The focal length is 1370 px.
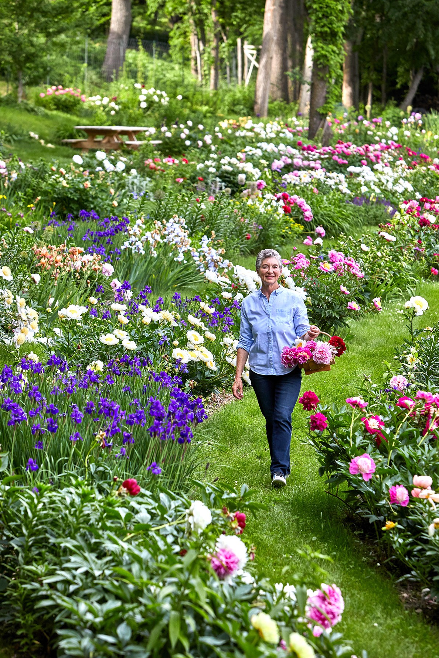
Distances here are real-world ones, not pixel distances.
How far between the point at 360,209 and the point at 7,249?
10.8 meters

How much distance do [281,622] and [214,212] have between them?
12813 millimetres

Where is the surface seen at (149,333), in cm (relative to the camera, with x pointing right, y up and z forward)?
(-48, -3, 943)

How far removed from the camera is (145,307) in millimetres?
9046

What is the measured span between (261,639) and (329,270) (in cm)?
943

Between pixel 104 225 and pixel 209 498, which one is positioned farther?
pixel 104 225

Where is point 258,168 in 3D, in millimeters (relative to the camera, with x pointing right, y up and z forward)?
(656, 2684, 22858)

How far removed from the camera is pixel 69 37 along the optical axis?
45.2m

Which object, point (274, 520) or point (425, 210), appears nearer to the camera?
point (274, 520)

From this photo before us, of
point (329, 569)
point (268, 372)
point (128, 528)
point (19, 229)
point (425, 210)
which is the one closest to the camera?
point (128, 528)

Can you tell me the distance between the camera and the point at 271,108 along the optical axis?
40685 millimetres

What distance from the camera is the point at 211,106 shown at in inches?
1551

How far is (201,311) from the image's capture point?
10.9 meters

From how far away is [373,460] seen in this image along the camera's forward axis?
6552 millimetres

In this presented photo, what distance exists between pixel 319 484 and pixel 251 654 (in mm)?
4279

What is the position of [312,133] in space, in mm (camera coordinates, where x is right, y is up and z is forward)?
(2011, 4218, 29547)

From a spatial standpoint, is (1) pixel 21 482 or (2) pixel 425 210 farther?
(2) pixel 425 210

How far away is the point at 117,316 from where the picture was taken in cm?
981

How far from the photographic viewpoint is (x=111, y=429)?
619 centimetres

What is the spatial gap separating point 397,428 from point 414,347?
81.9 inches

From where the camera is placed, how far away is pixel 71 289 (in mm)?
11302

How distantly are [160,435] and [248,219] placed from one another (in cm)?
1158

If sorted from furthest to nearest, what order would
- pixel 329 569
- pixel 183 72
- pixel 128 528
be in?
pixel 183 72 → pixel 329 569 → pixel 128 528
